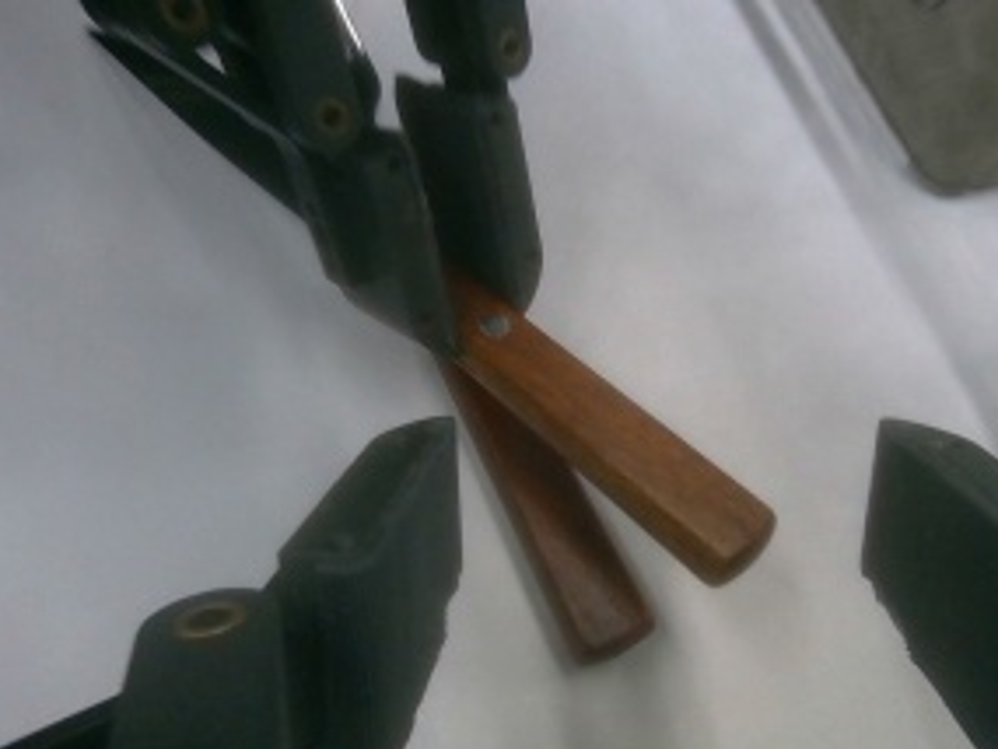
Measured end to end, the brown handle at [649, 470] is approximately 6.9 cm.
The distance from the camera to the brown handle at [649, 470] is 11.0 cm.
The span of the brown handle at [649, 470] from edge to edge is 1.3 cm.
